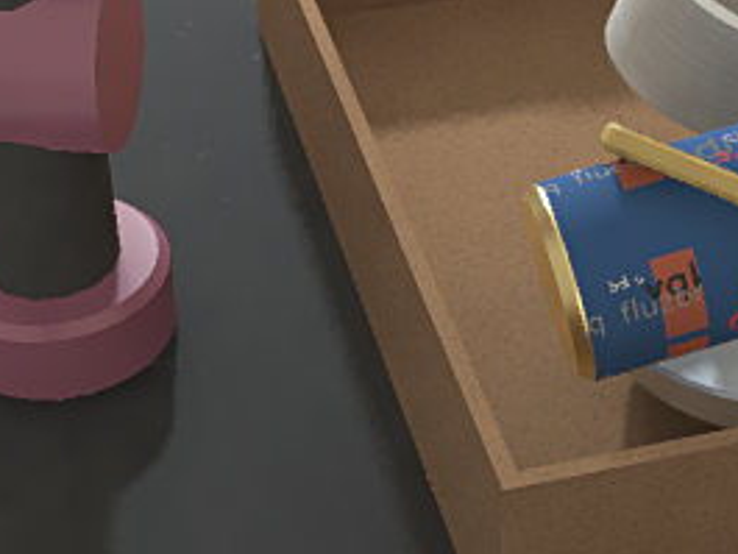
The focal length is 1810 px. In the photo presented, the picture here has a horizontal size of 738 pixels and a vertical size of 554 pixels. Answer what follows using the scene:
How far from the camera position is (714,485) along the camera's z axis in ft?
1.74

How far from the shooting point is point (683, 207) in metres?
0.55

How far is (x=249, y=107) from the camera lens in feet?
2.59

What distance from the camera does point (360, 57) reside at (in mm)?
814

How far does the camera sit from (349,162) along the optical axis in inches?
26.14

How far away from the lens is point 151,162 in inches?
29.91

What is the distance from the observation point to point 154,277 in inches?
25.56

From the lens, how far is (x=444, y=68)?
806 mm

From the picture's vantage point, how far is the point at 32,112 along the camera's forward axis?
578 millimetres
